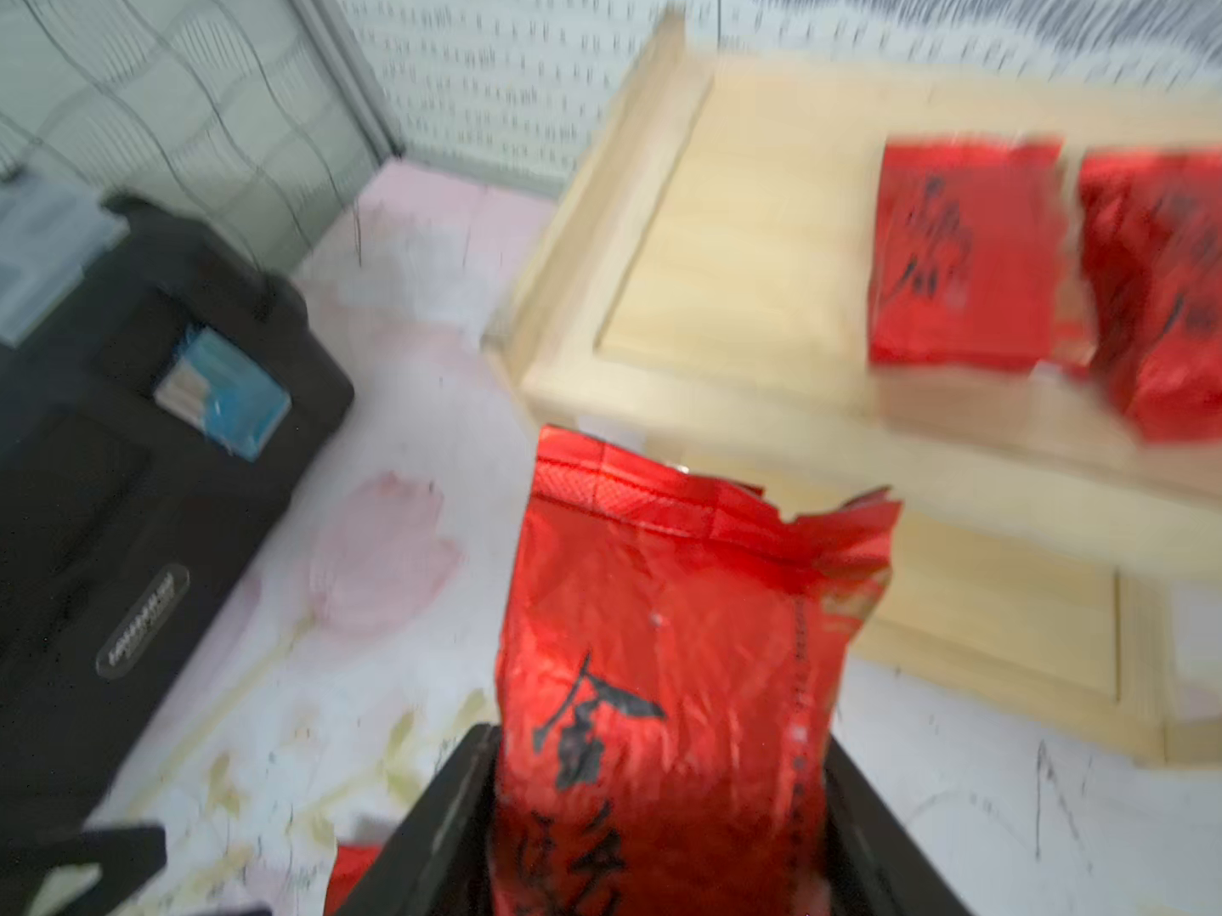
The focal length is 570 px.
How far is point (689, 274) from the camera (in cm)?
20.3
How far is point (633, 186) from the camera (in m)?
0.22
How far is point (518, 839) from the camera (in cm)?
6.8
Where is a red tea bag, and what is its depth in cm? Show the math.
Position in the image: (683, 614)
Opposite edges: (497, 682), (828, 737)
Span in pixels = sqrt((828 - 497)^2 + (737 - 682)^2) = 336 px
Physical span ≈ 4.2 cm
Depth = focal length * physical span / span in pixels = 570 * 4.2 / 336 = 7.1 cm
